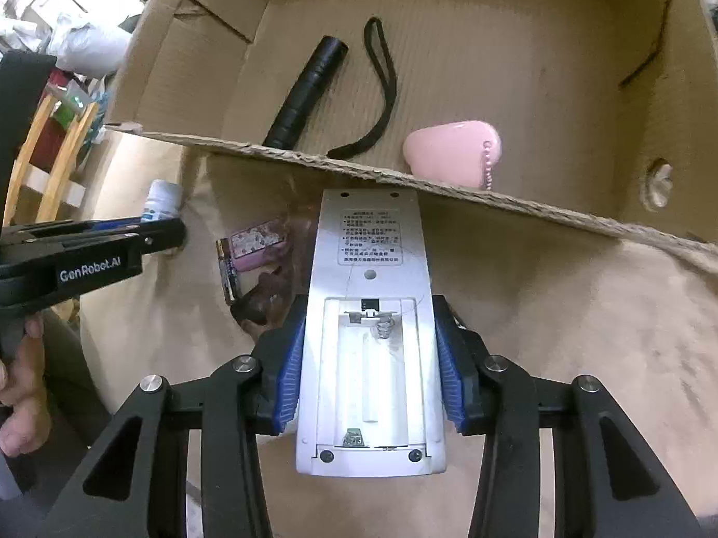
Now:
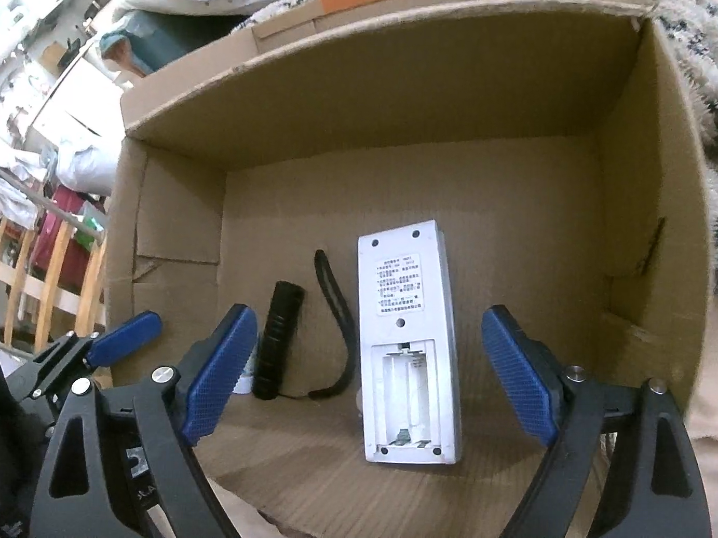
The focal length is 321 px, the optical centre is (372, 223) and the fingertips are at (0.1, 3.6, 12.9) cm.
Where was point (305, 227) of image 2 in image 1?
[361, 5]
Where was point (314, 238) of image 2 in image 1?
[368, 13]
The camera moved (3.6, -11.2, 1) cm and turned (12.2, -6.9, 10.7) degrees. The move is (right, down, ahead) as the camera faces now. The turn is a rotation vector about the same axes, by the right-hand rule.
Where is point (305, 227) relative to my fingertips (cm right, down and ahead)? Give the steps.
Match in image 1: (361, 5)
Lens distortion: too large to triangulate
Depth by eye: about 21.1 cm
Right of the camera = (x - centre x) * depth / focal length = (305 - 372) * 21.1 / 321 = -4.4 cm
Down from the camera = (y - centre y) * depth / focal length = (227 - 223) * 21.1 / 321 = 0.3 cm
Offset = (right, down, depth) - fingertips = (-4.4, 0.3, 21.1) - (0.1, 3.6, 12.9) = (-4.5, -3.3, 8.2) cm
Would closing now pinch that exact spot? no
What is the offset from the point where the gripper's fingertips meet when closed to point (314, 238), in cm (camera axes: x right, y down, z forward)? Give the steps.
Match in image 1: (368, 13)
Lens distortion: too large to triangulate
Depth by eye: about 20.6 cm
Right of the camera = (x - centre x) * depth / focal length = (314 - 372) * 20.6 / 321 = -3.7 cm
Down from the camera = (y - centre y) * depth / focal length = (238 - 223) * 20.6 / 321 = 1.0 cm
Offset = (right, down, depth) - fingertips = (-3.7, 1.0, 20.6) - (0.1, 3.6, 12.9) = (-3.8, -2.6, 7.7) cm
Would closing now pinch that exact spot? no
